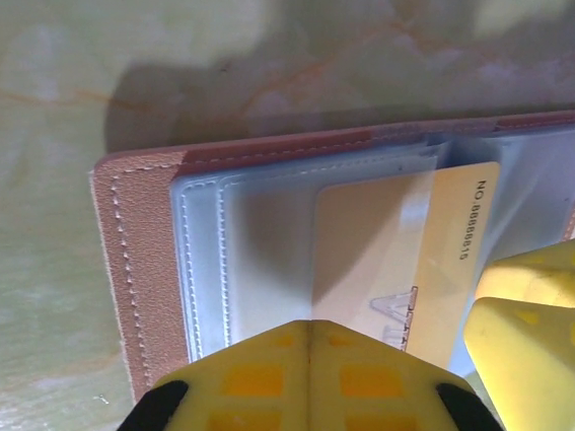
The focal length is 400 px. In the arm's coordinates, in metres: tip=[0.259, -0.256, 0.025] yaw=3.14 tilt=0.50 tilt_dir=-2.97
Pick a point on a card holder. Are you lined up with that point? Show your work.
Card holder: at (143, 254)
Going straight down, the gripper lands at: (298, 302)
Offset right in the image: about -0.033 m
Offset up in the image: about 0.021 m
Image right, in the arm's axes = (cos(yaw), sin(yaw)) = (cos(3.14), sin(3.14)) = (-1.000, 0.002)
Image up, in the arm's axes = (-sin(yaw), cos(yaw)) = (-0.002, -1.000)
Move = offset right * image right + offset up * image up = -0.033 * (-1.000, 0.002) + 0.021 * (-0.002, -1.000) = (0.033, -0.021) m
Goal = tip + move = (0.259, -0.256) + (0.033, -0.021) = (0.292, -0.277) m
Distance to move = sqrt(0.033^2 + (-0.021)^2) = 0.039 m
Lined up (within 0.02 m)? 0.039 >= 0.02, so no
